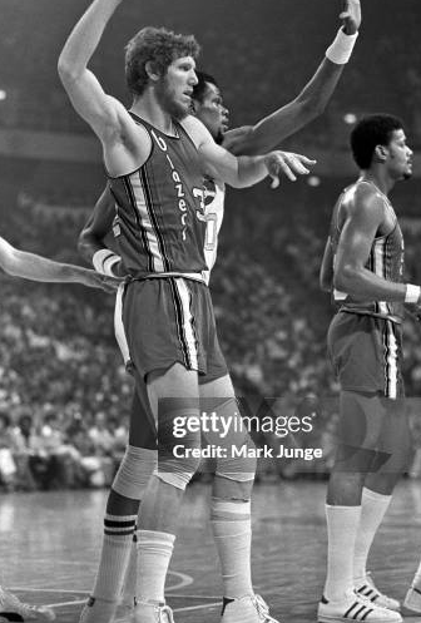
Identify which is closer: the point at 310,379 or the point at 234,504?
the point at 234,504

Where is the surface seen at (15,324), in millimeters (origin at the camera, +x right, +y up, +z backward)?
(-3519, -226, -43567)

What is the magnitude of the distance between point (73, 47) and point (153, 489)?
1.73 metres

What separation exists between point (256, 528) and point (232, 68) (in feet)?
126

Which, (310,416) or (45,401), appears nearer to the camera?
(310,416)

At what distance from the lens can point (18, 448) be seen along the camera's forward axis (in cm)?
3319

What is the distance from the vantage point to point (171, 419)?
9009mm

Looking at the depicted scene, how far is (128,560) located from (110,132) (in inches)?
94.8

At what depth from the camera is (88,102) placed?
8.79 metres

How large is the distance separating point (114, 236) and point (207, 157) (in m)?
0.85

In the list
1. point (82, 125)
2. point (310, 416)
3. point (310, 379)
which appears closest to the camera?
point (310, 416)

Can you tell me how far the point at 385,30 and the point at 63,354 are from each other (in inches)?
786

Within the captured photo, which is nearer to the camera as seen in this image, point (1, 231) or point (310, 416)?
point (310, 416)

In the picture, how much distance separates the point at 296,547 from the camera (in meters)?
17.7

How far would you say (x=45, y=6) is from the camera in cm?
5843

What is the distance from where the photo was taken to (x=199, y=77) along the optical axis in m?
11.3

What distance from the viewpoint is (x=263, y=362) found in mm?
47376

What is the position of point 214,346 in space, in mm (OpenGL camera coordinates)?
(18, -140, -9633)

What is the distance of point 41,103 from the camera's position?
55.9 meters

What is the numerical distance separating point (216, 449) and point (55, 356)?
33377mm

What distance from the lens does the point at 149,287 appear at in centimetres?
933

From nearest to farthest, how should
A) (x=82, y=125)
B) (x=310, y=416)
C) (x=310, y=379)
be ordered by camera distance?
1. (x=310, y=416)
2. (x=310, y=379)
3. (x=82, y=125)

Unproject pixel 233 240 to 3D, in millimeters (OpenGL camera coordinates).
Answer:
(540, 1663, -56153)
